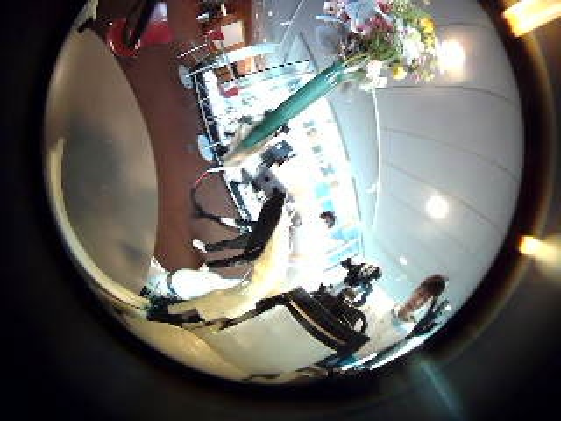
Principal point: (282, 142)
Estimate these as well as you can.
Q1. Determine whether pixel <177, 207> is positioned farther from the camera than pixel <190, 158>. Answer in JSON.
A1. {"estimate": false}

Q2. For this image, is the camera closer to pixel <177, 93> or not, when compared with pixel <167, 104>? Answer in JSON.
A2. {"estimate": false}

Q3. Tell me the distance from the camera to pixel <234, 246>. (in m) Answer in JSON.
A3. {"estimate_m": 1.15}

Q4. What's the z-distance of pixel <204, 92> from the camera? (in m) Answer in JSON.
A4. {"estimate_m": 2.91}

